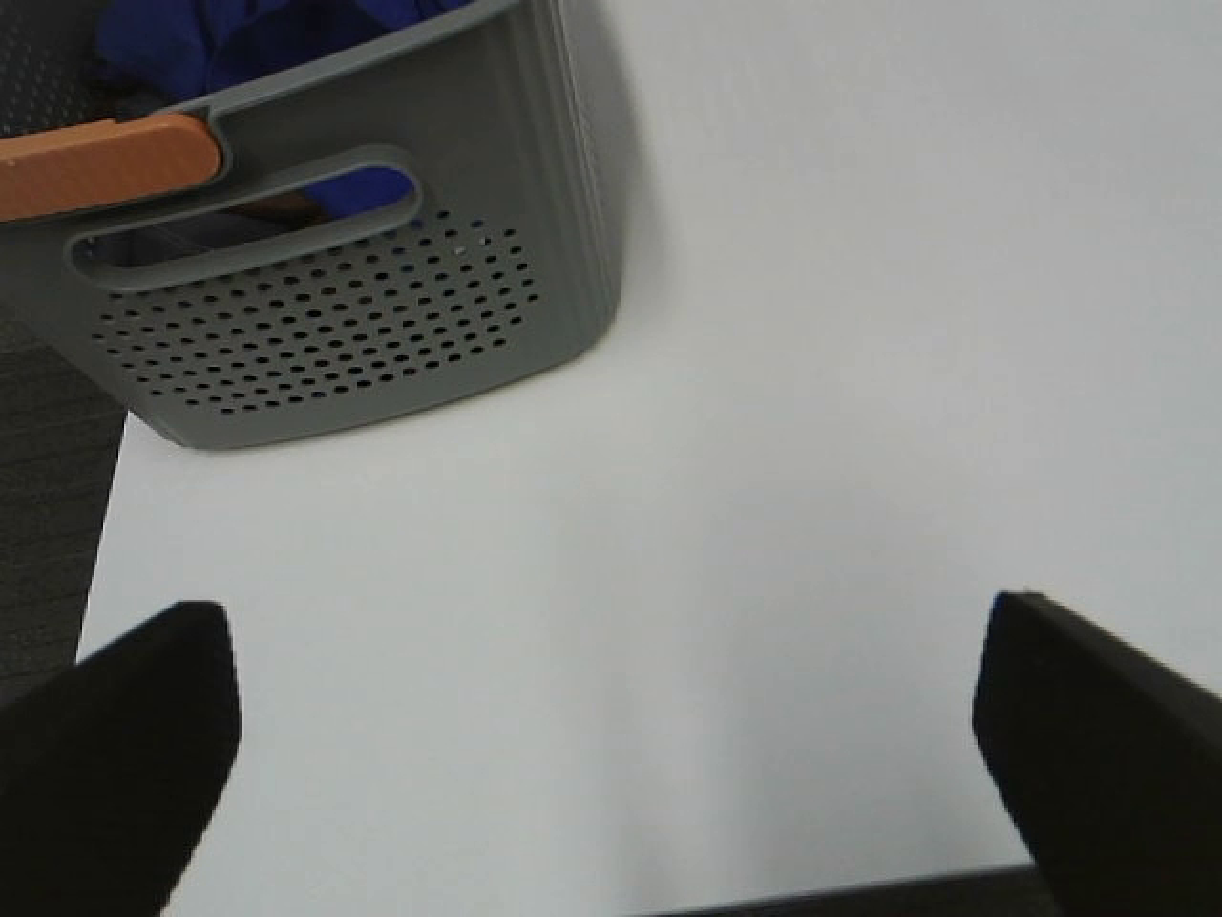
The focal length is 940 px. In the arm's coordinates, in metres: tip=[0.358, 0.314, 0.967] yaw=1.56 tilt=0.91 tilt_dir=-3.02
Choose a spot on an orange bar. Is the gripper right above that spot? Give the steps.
Orange bar: pixel (105, 161)
Where the gripper would land: (709, 865)
Offset right in the image ~ -0.159 m
Offset up in the image ~ 0.174 m
Image right, in the arm's axes = (cos(yaw), sin(yaw)) = (cos(1.56), sin(1.56)) = (0.011, 1.000)
Image up, in the arm's axes = (-sin(yaw), cos(yaw)) = (-1.000, 0.011)
Move = offset right * image right + offset up * image up = -0.159 * (0.011, 1.000) + 0.174 * (-1.000, 0.011) = (-0.176, -0.157) m
Target = tip + move = (0.358, 0.314) + (-0.176, -0.157) = (0.182, 0.157) m
Distance to move = sqrt((-0.176)**2 + (-0.157)**2) = 0.236 m
Lined up (within 0.02 m)? 0.236 >= 0.02, so no
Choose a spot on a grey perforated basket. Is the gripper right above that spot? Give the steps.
Grey perforated basket: pixel (361, 325)
Where the gripper would land: (709, 865)
Offset right in the image ~ -0.125 m
Offset up in the image ~ 0.191 m
Image right, in the arm's axes = (cos(yaw), sin(yaw)) = (cos(1.56), sin(1.56)) = (0.011, 1.000)
Image up, in the arm's axes = (-sin(yaw), cos(yaw)) = (-1.000, 0.011)
Move = offset right * image right + offset up * image up = -0.125 * (0.011, 1.000) + 0.191 * (-1.000, 0.011) = (-0.192, -0.123) m
Target = tip + move = (0.358, 0.314) + (-0.192, -0.123) = (0.166, 0.191) m
Distance to move = sqrt((-0.192)**2 + (-0.123)**2) = 0.228 m
Lined up (within 0.02 m)? 0.228 >= 0.02, so no
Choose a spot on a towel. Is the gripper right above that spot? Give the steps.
Towel: pixel (230, 42)
Where the gripper would land: (709, 865)
Offset right in the image ~ -0.204 m
Offset up in the image ~ 0.349 m
Image right, in the arm's axes = (cos(yaw), sin(yaw)) = (cos(1.56), sin(1.56)) = (0.011, 1.000)
Image up, in the arm's axes = (-sin(yaw), cos(yaw)) = (-1.000, 0.011)
Move = offset right * image right + offset up * image up = -0.204 * (0.011, 1.000) + 0.349 * (-1.000, 0.011) = (-0.351, -0.200) m
Target = tip + move = (0.358, 0.314) + (-0.351, -0.200) = (0.007, 0.114) m
Distance to move = sqrt((-0.351)**2 + (-0.200)**2) = 0.404 m
Lined up (within 0.02 m)? 0.404 >= 0.02, so no
